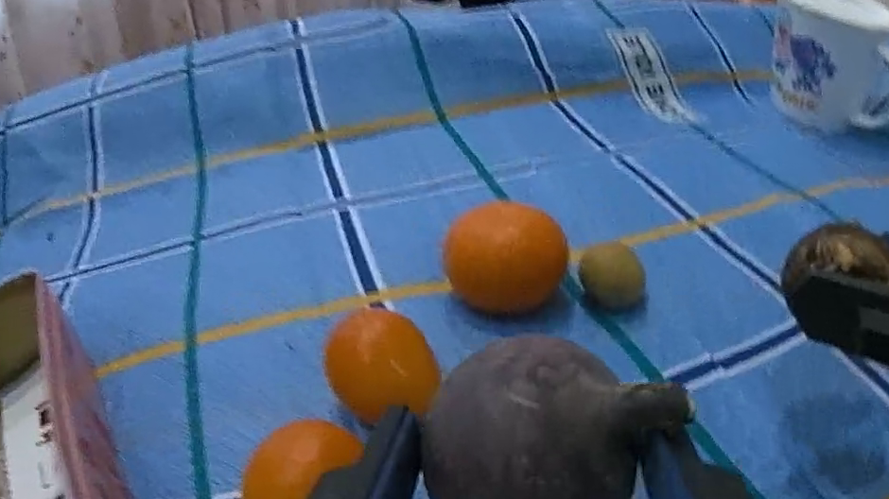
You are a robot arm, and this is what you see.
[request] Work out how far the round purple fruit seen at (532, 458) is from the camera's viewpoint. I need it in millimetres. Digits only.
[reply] 101
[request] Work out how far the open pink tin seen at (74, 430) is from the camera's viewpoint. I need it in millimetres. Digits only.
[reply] 123
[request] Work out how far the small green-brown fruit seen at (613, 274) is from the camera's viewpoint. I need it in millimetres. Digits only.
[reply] 220
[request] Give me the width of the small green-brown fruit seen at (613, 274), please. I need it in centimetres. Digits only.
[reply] 2.6
